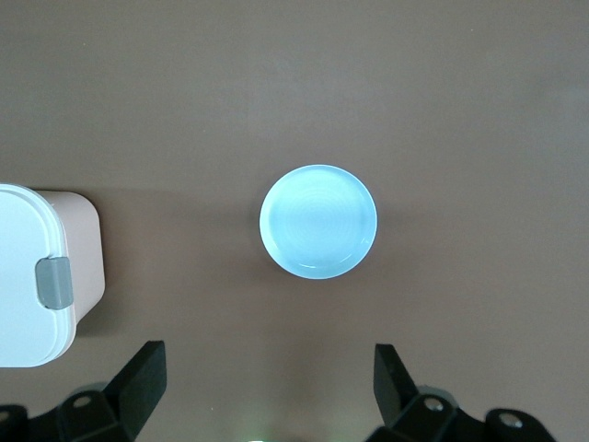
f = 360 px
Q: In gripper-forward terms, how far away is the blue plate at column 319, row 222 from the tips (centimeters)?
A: Close to 41.9 cm.
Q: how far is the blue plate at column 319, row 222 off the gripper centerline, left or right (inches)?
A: From here, 2.1 in right.
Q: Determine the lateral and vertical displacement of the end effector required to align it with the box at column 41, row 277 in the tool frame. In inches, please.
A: Go 11.6 in left and 1.5 in down.
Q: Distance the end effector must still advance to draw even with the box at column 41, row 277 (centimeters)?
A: The box at column 41, row 277: 26.3 cm.
